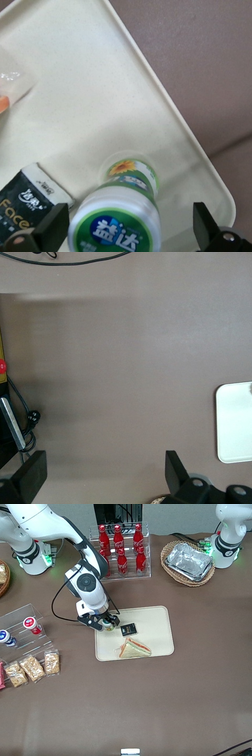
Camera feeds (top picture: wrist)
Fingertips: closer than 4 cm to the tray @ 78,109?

No

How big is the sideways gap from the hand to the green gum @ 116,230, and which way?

Left: 0.6 cm

